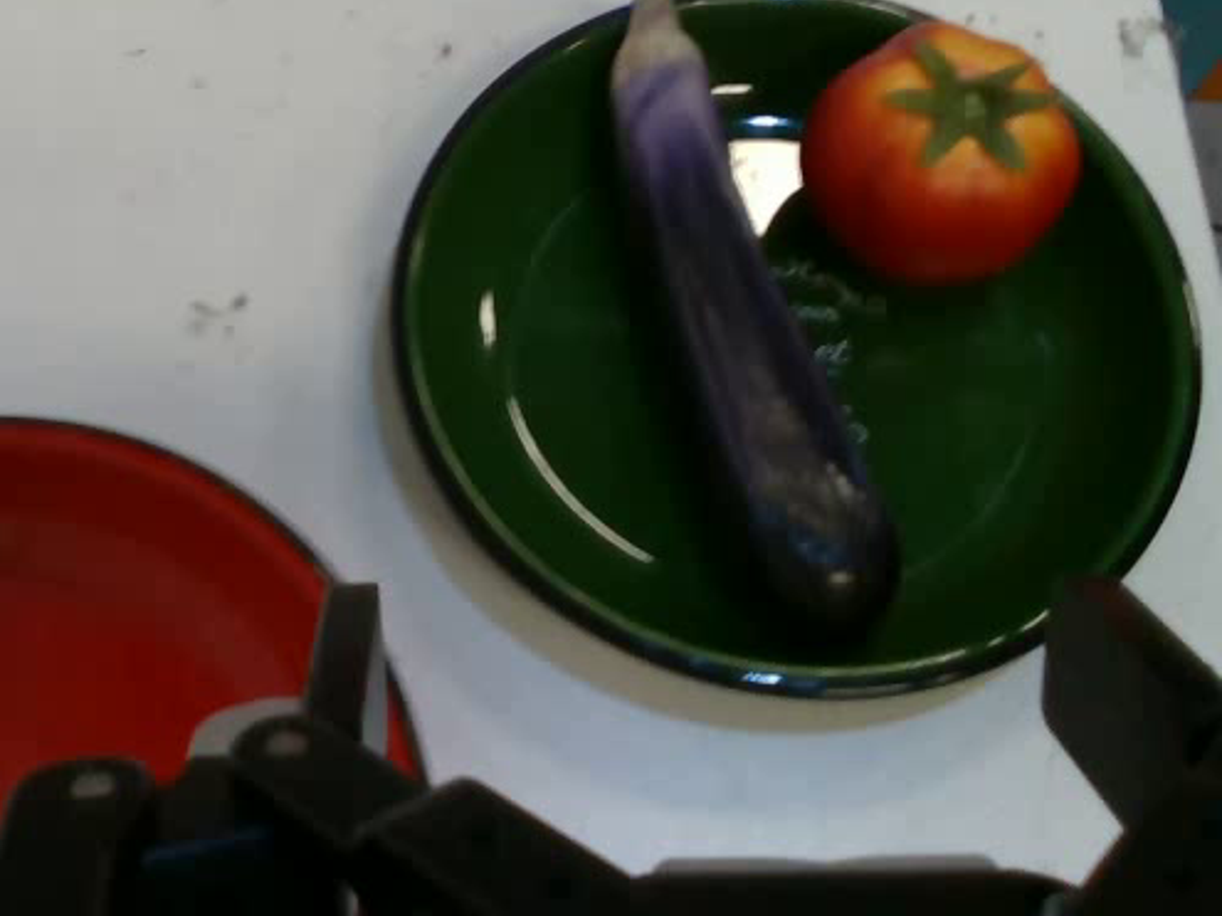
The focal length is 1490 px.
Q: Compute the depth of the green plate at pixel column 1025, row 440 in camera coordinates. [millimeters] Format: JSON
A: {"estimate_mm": 436}
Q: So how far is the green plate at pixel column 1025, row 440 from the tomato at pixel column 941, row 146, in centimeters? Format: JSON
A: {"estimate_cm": 9.2}
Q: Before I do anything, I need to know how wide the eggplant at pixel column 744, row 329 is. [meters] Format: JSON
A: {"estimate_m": 0.034}
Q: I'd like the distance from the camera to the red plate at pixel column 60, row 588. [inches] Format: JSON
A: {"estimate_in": 16.4}
